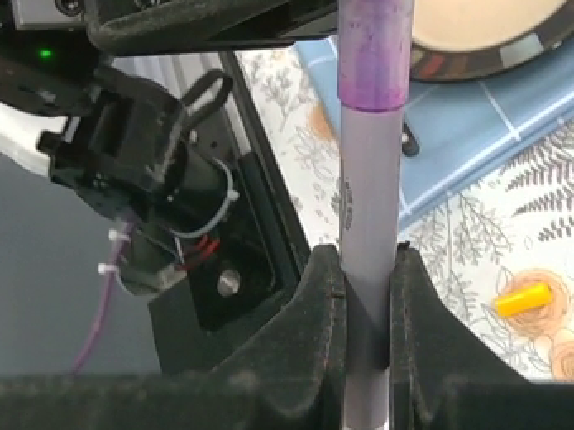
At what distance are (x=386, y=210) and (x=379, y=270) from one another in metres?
0.012

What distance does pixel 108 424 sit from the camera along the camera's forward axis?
36 millimetres

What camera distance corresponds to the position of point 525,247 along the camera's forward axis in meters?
0.367

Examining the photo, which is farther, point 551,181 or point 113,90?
point 113,90

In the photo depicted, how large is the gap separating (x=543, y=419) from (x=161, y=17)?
0.356ft

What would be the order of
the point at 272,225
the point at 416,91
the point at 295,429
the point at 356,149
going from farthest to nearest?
the point at 272,225 → the point at 416,91 → the point at 356,149 → the point at 295,429

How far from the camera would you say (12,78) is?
10.71 inches

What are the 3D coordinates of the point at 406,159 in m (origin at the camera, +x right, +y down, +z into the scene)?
(0.081, -0.038, 0.436)

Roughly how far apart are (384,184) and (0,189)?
0.681 metres

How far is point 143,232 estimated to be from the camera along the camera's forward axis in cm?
55.0

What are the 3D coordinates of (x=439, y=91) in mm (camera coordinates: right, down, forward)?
(105, -85, 438)

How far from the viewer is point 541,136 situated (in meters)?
0.383

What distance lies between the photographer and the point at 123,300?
54.7cm

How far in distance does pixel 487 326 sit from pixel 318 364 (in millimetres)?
304

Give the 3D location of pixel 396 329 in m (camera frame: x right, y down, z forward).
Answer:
(0.016, 0.017, 0.096)

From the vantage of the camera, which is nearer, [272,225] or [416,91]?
[416,91]

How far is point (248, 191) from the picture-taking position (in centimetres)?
51.0

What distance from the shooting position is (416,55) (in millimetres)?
441

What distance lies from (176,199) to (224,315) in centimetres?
8.8

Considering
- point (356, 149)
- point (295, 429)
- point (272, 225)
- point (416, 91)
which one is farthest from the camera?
point (272, 225)

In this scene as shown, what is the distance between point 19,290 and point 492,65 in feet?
1.534

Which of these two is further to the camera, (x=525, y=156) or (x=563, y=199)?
(x=525, y=156)

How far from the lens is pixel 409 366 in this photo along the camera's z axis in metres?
0.081
